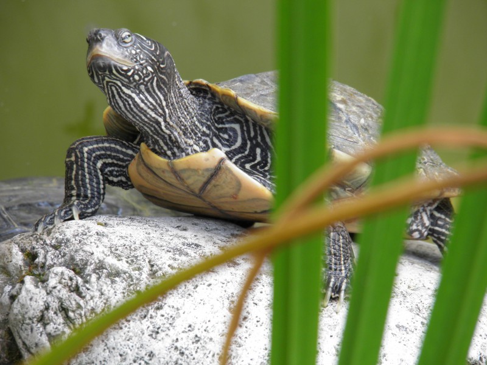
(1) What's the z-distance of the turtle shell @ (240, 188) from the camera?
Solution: Roughly 304 millimeters
